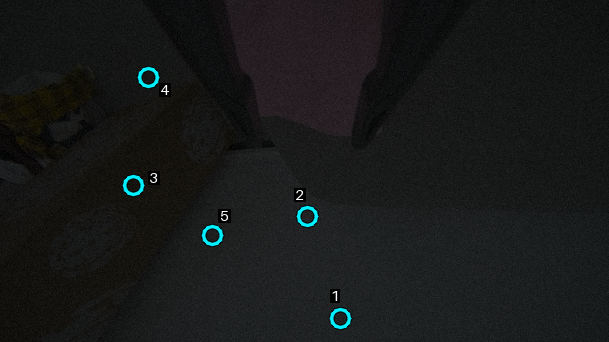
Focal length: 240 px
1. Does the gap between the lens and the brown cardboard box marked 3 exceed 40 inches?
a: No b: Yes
a
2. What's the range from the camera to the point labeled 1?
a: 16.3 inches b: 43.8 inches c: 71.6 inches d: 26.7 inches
a
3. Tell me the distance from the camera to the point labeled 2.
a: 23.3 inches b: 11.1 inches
a
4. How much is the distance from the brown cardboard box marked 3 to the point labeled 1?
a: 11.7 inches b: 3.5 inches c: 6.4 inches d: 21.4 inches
d
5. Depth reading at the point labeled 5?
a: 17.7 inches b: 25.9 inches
b
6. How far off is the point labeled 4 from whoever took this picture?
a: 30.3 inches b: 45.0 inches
a
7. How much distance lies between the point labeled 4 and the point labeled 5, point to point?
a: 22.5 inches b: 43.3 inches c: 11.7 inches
a
